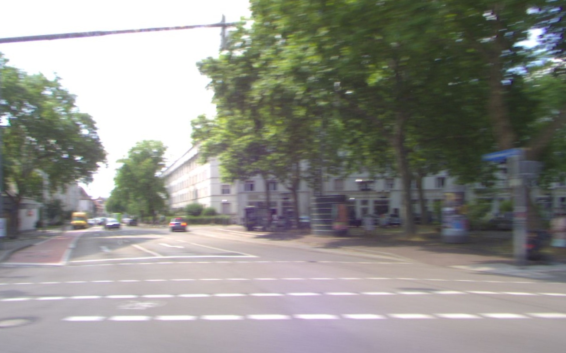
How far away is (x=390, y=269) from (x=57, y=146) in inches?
1851

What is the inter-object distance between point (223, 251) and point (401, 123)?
11241 millimetres

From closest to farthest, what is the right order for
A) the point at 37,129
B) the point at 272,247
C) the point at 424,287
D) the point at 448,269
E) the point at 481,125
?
the point at 424,287, the point at 448,269, the point at 272,247, the point at 481,125, the point at 37,129

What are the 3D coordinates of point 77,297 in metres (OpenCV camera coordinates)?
(-4.00, 2.26, 8.04)

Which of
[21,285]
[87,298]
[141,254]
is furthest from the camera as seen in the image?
[141,254]

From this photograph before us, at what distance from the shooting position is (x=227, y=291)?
28.4 feet

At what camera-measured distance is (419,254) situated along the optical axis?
56.9ft

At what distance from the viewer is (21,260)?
611 inches

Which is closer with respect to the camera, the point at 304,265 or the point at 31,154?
the point at 304,265

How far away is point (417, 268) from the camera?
44.9 feet

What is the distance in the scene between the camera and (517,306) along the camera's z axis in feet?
24.0

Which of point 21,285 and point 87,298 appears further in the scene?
point 21,285

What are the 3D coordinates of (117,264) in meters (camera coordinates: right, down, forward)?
(-5.57, 2.85, 14.07)

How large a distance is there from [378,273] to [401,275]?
62cm

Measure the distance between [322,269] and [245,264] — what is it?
2774 mm

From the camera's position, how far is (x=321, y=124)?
37011 millimetres

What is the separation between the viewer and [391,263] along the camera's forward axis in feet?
49.3

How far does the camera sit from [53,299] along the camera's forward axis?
26.1 ft

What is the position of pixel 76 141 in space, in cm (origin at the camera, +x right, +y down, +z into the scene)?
(-2139, -352, 4389)

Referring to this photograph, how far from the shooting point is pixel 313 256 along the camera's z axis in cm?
1748

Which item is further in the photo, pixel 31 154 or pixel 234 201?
pixel 234 201

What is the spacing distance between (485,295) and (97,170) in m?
46.9

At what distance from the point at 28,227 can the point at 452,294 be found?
61.6 metres
